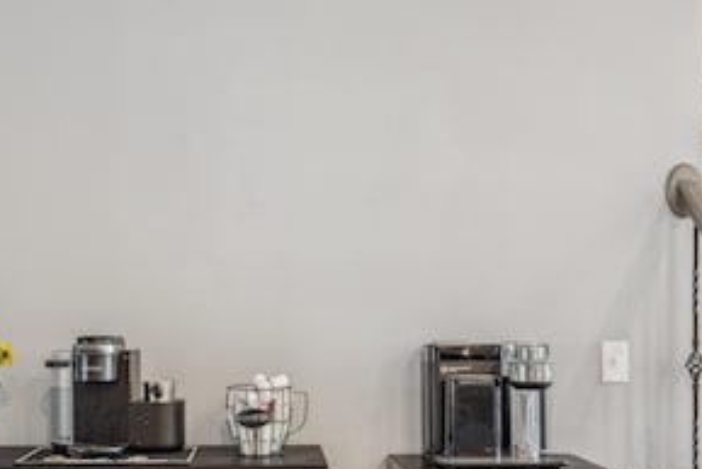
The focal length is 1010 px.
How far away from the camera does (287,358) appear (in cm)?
306

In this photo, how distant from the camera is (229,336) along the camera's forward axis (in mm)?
3052

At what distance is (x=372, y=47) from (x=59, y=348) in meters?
1.33

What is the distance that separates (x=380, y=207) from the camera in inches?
123

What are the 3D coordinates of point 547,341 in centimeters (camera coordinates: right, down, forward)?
(60, 33, 312)

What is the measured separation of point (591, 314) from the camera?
3.14 meters

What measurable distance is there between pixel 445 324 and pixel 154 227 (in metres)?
0.94

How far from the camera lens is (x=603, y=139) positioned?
10.5 feet

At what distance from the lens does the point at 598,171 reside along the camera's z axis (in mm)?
3187

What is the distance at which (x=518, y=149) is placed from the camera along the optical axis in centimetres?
317

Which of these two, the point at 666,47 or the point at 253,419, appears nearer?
the point at 253,419

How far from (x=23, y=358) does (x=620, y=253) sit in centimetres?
186

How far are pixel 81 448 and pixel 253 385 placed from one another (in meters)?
0.50

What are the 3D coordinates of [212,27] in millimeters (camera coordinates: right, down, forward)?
(-427, -627, 3133)

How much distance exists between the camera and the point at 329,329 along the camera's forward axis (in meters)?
3.07

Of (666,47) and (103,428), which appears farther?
(666,47)

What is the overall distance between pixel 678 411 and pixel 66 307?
1902 millimetres

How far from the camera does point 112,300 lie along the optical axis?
9.97 ft

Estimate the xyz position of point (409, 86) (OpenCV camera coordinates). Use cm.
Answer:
(17, -45, 316)

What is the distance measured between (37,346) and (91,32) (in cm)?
97
